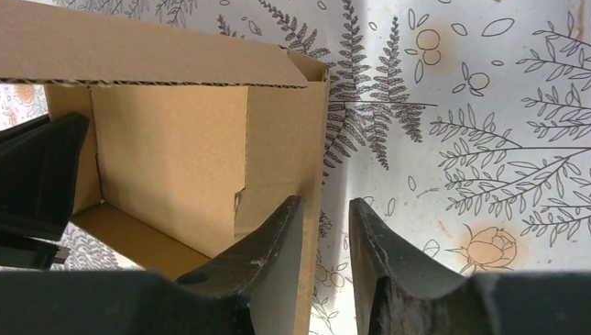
Tell me how far into the scene the box seen at x=169, y=153 sits, measured from the camera. Give it in centimetres. Round it.
=> 25 cm
What distance is the spot at x=312, y=114 from the camera at? Give it in centimetres. Round it.
=> 16 cm
The spot at x=408, y=175 or the spot at x=126, y=97, which one's closer?
=> the spot at x=408, y=175
distance from camera to the spot at x=78, y=215? Give it in centimetres. Round it.
=> 31 cm
is the spot at x=169, y=5 closer than 50 cm to the camera
Yes or no?
=> yes
please estimate depth for the spot at x=192, y=73
Give it in centimetres. Round it.
=> 11 cm
How far is the spot at x=275, y=167 from where the picture was taken? Give it in centimetres. Round it.
=> 15 cm
